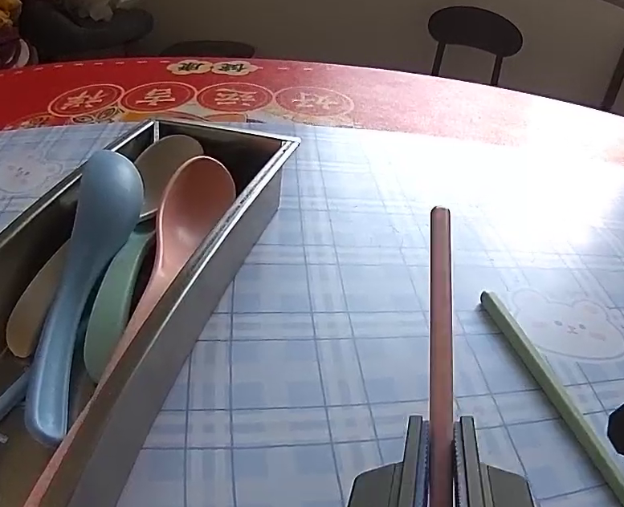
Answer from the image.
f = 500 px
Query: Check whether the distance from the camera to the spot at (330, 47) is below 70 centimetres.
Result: no
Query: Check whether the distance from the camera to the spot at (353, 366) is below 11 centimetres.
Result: no
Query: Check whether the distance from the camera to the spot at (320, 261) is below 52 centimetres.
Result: yes
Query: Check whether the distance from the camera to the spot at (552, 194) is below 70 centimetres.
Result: yes
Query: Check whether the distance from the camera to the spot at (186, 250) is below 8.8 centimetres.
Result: no
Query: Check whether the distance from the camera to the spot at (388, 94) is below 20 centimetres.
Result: no
